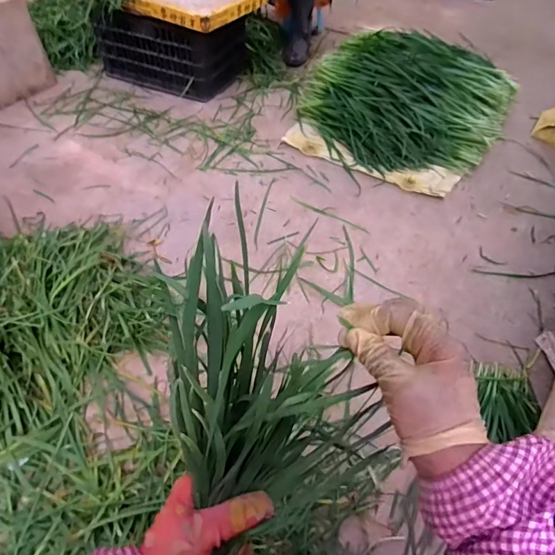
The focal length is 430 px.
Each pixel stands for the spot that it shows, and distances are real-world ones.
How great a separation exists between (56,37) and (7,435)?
1404mm

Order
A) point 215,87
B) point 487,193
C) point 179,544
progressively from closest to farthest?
point 179,544, point 487,193, point 215,87

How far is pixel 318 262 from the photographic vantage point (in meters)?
0.989

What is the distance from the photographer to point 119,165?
47.71 inches

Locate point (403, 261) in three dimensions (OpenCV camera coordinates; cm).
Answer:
(29.4, -3.7, 99.7)

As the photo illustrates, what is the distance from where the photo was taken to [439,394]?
0.261 m

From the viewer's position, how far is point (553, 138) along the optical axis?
1.245 m

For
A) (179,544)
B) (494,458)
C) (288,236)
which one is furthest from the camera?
(288,236)

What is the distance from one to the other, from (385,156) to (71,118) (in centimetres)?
97.3

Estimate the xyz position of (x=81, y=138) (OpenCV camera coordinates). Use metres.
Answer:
(-0.592, -0.420, 1.281)

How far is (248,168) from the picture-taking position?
1196 mm

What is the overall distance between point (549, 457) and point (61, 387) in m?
0.759

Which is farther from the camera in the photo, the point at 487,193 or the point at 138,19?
the point at 138,19

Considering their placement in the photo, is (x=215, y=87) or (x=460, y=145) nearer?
(x=460, y=145)

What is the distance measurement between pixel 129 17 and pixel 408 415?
1.413 meters

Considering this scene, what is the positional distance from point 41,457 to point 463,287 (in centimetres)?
88.6

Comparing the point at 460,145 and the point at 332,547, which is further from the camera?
the point at 460,145

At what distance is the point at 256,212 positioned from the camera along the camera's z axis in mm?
1080

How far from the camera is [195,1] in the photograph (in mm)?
1235

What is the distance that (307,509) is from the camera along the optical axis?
0.657 m

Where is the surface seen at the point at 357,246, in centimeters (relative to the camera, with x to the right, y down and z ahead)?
(19.3, -7.4, 102.2)

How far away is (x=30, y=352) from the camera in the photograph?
31.16 inches

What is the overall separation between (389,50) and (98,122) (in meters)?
0.910
